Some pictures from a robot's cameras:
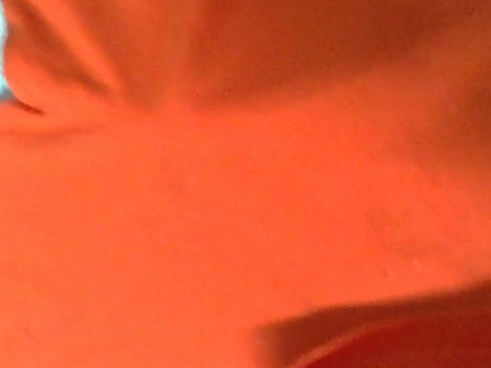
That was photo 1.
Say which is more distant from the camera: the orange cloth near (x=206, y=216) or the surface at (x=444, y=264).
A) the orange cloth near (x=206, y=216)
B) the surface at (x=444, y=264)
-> A) the orange cloth near (x=206, y=216)
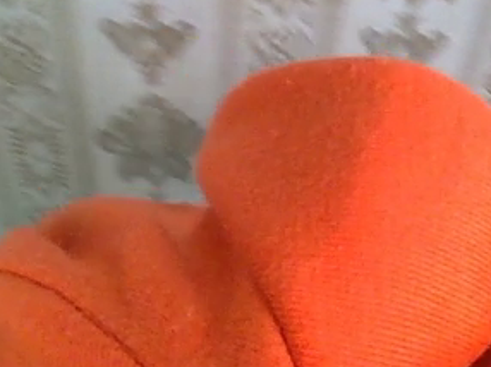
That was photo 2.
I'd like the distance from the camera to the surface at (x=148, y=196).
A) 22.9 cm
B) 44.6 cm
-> B) 44.6 cm
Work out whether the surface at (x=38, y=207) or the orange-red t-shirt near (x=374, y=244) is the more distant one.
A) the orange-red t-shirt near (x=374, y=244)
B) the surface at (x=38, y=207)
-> B) the surface at (x=38, y=207)
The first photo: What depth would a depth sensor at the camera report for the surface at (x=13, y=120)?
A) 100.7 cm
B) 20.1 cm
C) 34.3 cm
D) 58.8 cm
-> B) 20.1 cm
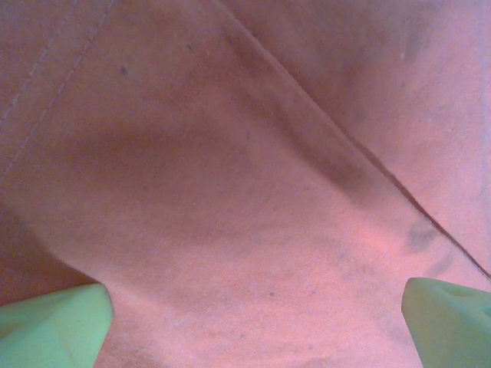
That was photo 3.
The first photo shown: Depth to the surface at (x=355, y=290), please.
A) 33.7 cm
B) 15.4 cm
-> B) 15.4 cm
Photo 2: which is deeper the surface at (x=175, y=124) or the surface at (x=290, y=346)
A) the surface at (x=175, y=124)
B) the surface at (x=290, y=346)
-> A) the surface at (x=175, y=124)
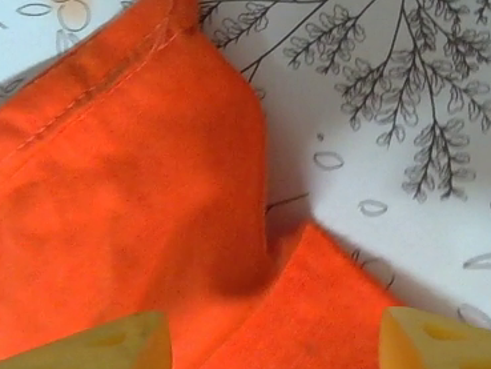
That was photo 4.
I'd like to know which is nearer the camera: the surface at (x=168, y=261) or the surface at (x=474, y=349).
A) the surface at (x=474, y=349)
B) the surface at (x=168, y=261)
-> A) the surface at (x=474, y=349)
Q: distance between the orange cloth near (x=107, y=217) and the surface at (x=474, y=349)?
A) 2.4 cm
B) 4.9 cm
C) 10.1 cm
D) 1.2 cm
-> C) 10.1 cm
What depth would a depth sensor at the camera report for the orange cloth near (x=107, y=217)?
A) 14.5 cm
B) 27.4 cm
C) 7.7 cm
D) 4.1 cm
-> A) 14.5 cm
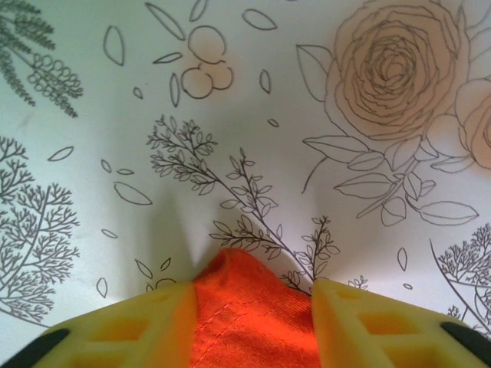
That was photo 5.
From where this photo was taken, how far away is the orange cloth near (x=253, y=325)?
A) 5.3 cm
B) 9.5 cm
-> B) 9.5 cm
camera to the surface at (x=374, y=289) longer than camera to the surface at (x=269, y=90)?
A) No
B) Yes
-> B) Yes
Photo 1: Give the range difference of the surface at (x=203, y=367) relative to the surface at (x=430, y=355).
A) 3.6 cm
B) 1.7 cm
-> A) 3.6 cm
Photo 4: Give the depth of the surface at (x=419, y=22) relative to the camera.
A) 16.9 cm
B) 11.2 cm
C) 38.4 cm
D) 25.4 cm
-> B) 11.2 cm
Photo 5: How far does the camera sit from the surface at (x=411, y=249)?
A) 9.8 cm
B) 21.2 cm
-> A) 9.8 cm
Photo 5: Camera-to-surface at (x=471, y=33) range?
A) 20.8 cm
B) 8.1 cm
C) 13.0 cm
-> B) 8.1 cm
